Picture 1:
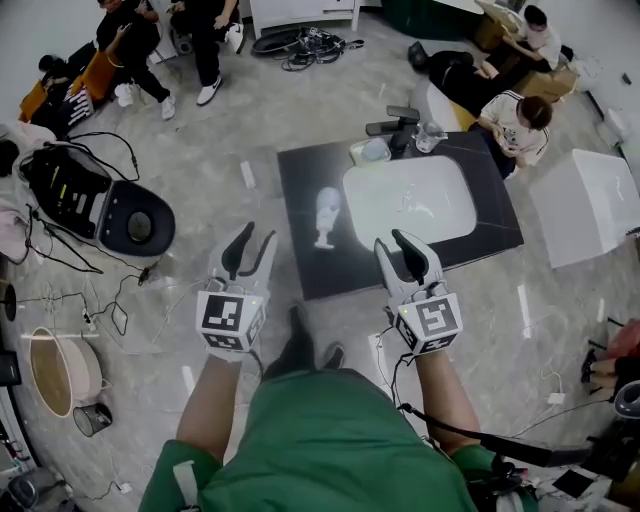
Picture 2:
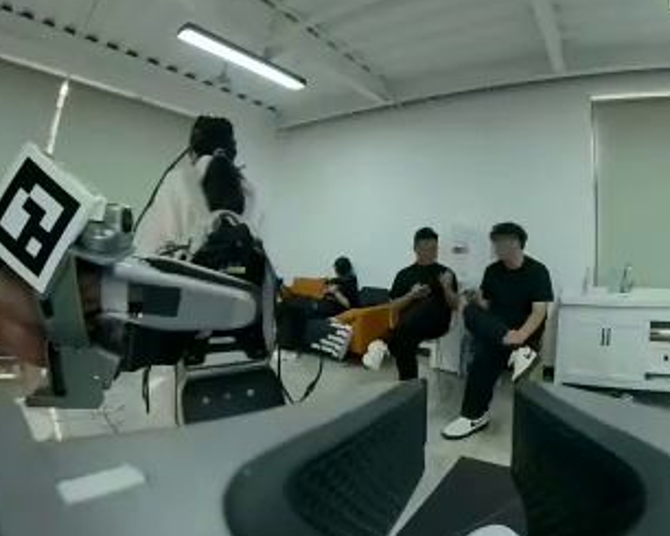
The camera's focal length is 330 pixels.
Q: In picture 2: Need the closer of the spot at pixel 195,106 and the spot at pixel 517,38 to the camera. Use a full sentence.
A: Of the two, the spot at pixel 195,106 and the spot at pixel 517,38, the one nearest the camera is the spot at pixel 517,38.
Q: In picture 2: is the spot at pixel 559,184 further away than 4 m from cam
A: No.
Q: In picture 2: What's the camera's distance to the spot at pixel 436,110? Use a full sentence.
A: The distance from the camera to the spot at pixel 436,110 is 2.96 m.
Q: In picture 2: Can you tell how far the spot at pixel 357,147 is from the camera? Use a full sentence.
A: Along the camera's viewing axis, the spot at pixel 357,147 is 3.64 m out.
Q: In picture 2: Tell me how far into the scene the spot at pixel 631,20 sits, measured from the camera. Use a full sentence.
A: The picture puts the spot at pixel 631,20 at a depth of 1.27 m.
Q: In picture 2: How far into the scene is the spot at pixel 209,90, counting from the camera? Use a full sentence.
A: The range from the camera to the spot at pixel 209,90 is 3.82 m.
